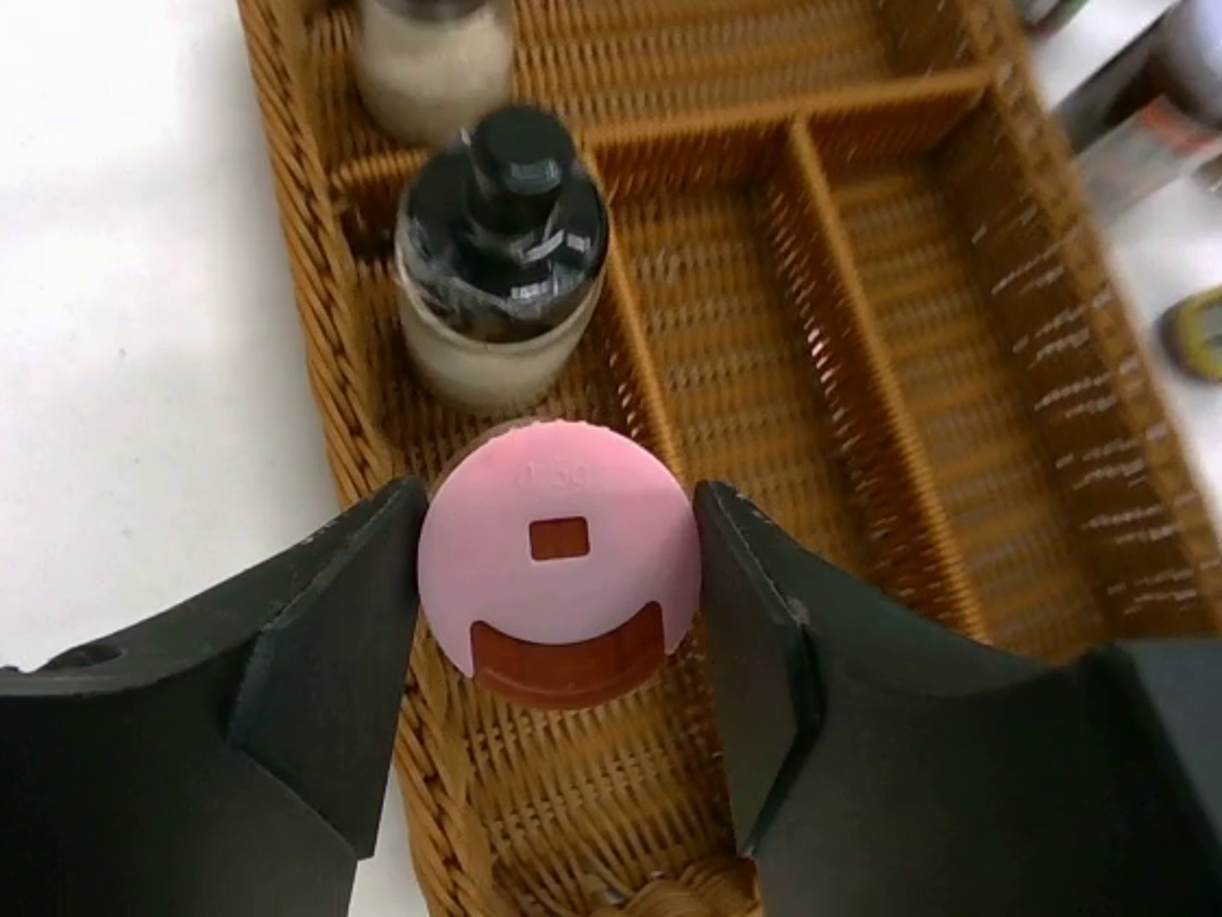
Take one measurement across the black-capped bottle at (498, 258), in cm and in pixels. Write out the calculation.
True span ≈ 5.8 cm
Edges: (395, 258), (606, 258)
Span in pixels = 606 − 395 = 211 px
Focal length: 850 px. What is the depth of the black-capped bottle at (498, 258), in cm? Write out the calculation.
Distance = focal length × true span / span in pixels = 850 × 5.8 / 211 = 23.4 cm
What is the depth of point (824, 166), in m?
0.367
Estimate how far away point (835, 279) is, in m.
0.314
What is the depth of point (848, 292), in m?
0.307
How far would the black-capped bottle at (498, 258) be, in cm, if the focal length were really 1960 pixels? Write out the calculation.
Distance = focal length × true span / span in pixels = 1960 × 5.8 / 211 = 53.9 cm
